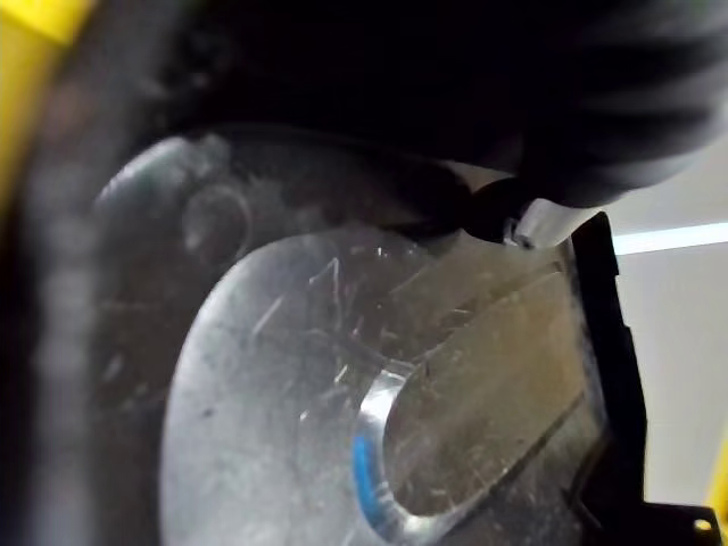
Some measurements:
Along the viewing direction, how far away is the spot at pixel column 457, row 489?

4.4 in

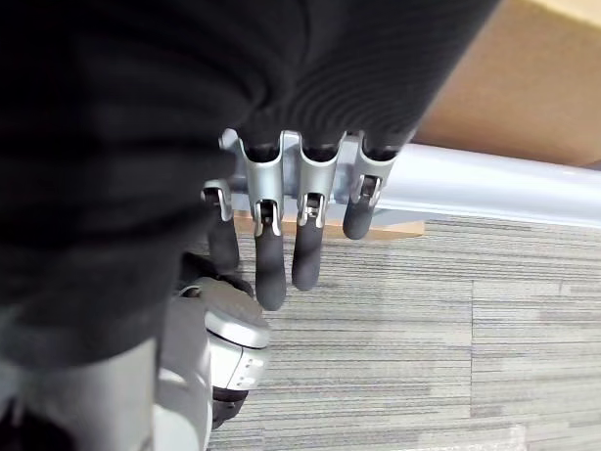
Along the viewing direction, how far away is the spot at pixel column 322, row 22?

2.3 in

